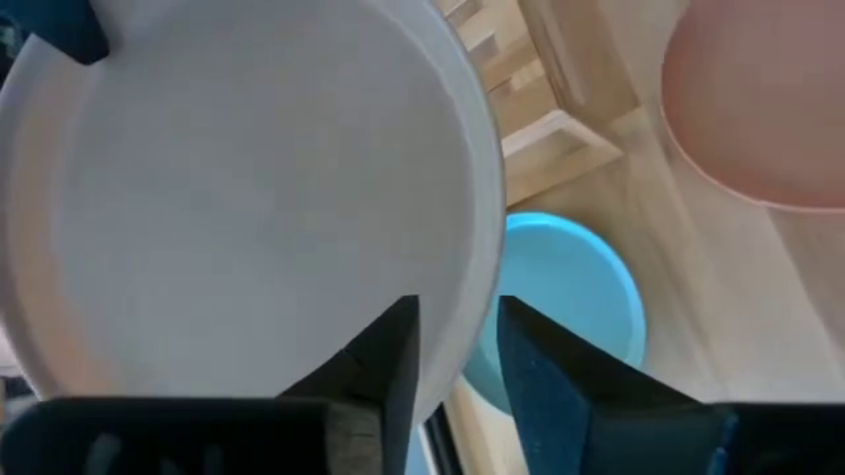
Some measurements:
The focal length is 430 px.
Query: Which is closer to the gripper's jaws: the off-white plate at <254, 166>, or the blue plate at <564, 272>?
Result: The off-white plate.
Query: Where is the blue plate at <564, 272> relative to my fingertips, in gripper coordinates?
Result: Right 11.0 cm, down 9.8 cm and forward 24.6 cm.
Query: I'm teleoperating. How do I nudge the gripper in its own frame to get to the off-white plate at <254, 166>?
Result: Left 7.7 cm, up 2.6 cm and forward 6.8 cm.
